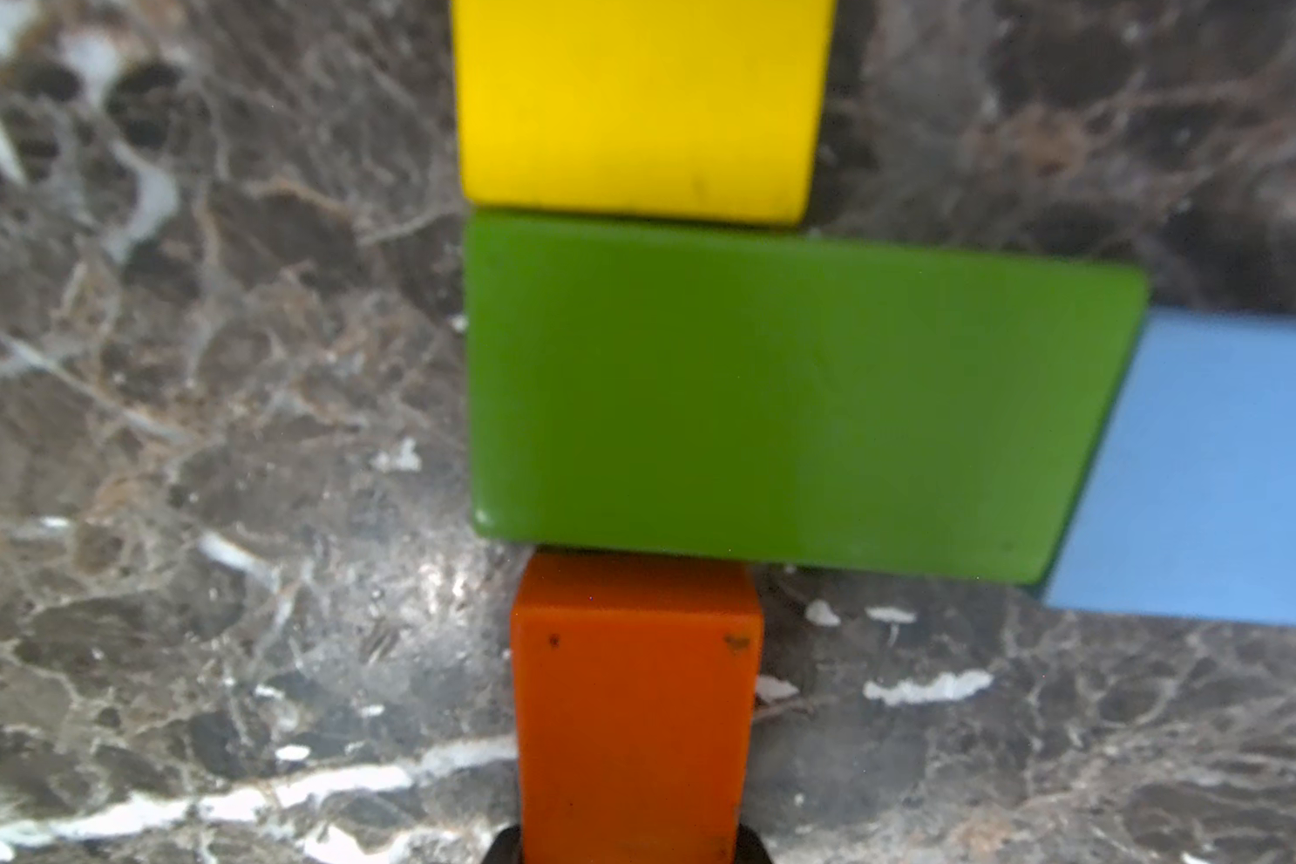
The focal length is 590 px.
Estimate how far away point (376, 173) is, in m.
0.06
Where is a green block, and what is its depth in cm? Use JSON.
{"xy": [748, 396], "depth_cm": 5.5}
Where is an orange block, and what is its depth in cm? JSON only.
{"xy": [638, 636], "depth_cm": 6.6}
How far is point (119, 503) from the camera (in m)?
0.08
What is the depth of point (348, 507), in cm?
7.7
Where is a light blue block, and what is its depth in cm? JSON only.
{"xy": [1271, 501], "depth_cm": 5.7}
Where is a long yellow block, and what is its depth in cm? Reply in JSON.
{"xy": [638, 87], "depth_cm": 4.6}
